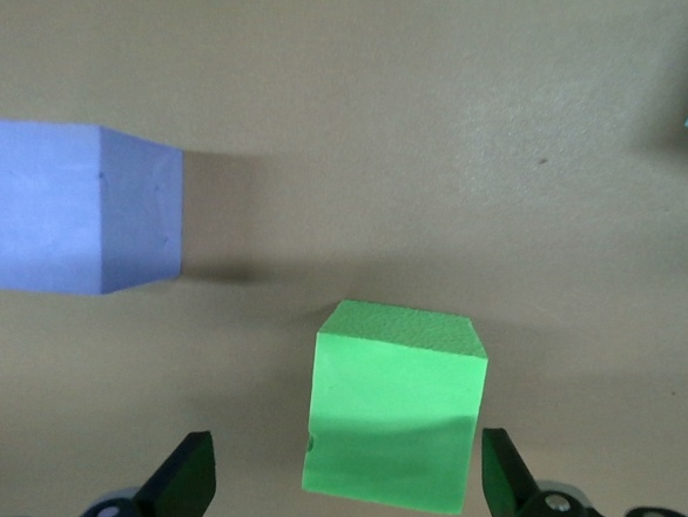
To push the blue block seen at (92,194) off the farther of the photo's left and right edges, which side of it do I poke, right or left?

Left.

If the photo were rotated 180 degrees, which side of the blue block seen at (92,194) would the green block seen at (397,370) be on, left or right?

Left.

